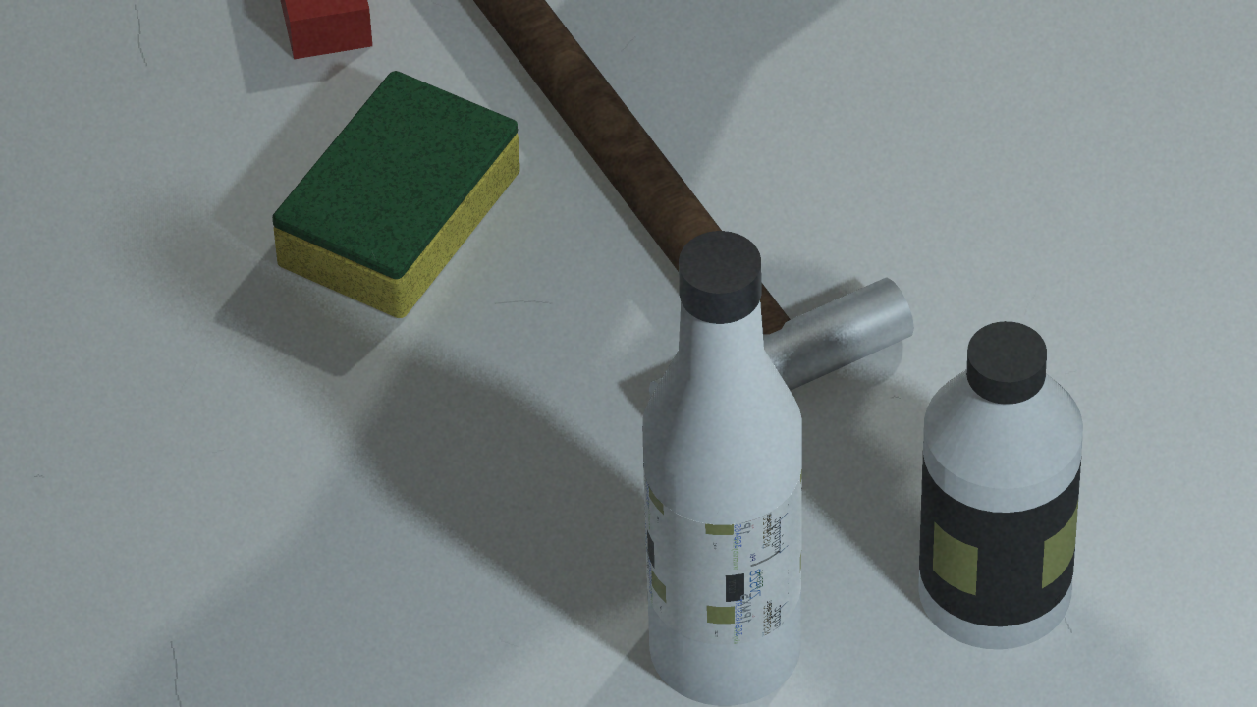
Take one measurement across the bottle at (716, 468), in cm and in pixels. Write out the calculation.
True size ≈ 5.9 cm
Endpoints: (643, 468), (801, 468)
Size in pixels = 801 − 643 = 158 px
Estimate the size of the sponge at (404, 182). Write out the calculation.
True size ≈ 10.2 cm
Endpoints: (323, 285), (468, 101)
Size in pixels = √((468 − 323)² + (285 − 101)²) = 234 px
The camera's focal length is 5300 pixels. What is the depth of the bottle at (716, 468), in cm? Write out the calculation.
Distance from the camera = focal length × true size ÷ size in pixels = 5300 × 5.9 ÷ 158 = 197.9 cm
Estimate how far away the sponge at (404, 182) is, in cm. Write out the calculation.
Distance from the camera = focal length × true size ÷ size in pixels = 5300 × 10.2 ÷ 234 = 231.0 cm
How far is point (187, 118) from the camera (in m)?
2.281
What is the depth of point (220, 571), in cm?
212.3
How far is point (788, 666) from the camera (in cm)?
207.6
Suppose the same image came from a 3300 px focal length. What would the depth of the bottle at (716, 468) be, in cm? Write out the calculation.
Distance from the camera = focal length × true size ÷ size in pixels = 3300 × 5.9 ÷ 158 = 123.2 cm
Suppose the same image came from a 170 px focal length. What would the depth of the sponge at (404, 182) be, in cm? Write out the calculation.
Distance from the camera = focal length × true size ÷ size in pixels = 170 × 10.2 ÷ 234 = 7.4 cm
